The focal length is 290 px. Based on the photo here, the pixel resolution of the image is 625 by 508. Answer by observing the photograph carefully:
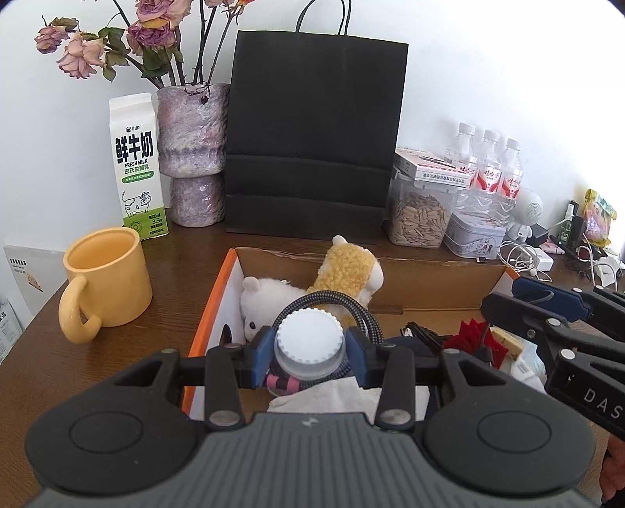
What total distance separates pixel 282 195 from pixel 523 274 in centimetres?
45.1

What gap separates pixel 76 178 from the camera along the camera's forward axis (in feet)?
1.713

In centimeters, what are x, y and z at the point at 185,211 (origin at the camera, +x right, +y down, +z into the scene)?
(-21.2, -8.4, 45.7)

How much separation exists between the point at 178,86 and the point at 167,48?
65mm

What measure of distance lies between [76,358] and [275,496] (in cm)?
29.8

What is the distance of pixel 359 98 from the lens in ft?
1.206

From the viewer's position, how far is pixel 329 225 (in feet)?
1.524

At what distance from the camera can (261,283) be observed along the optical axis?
0.260 metres

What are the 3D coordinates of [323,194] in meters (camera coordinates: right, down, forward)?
(0.019, -0.104, 0.443)

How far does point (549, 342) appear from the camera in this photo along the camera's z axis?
3.87 inches

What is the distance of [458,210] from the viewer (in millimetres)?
499

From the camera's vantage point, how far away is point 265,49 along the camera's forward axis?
0.337 m

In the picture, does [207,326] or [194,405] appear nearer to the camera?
[194,405]

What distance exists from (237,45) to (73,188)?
54.6cm

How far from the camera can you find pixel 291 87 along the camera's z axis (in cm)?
36.6

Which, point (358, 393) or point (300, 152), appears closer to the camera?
point (358, 393)

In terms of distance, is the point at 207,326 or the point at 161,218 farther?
the point at 161,218

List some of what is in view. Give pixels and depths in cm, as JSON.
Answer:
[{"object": "box", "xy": [213, 309], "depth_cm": 20.5}]
